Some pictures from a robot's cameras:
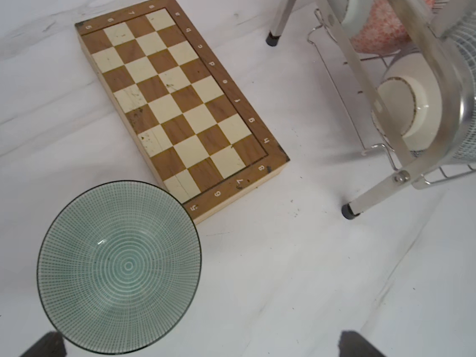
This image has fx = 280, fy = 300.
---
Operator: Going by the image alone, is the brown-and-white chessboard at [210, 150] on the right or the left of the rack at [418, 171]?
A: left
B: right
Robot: A
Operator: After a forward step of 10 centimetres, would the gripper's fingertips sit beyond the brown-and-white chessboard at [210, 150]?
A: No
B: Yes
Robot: A
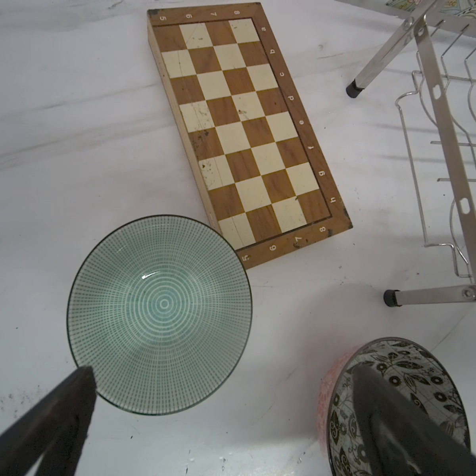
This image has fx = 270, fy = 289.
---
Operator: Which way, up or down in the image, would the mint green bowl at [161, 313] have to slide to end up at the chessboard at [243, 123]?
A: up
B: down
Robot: A
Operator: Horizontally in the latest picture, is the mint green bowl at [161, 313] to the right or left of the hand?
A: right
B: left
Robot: B
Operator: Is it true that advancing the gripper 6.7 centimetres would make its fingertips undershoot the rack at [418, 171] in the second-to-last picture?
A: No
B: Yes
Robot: B
